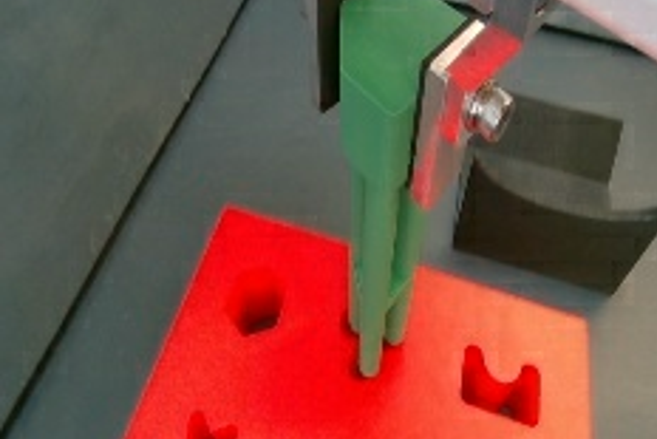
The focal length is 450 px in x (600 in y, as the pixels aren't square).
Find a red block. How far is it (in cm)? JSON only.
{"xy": [471, 437], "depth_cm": 22.4}
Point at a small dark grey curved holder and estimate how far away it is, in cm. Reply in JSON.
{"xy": [536, 202], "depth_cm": 28.4}
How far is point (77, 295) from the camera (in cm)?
31.2
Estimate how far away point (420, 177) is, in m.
0.13
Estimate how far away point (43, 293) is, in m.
0.29
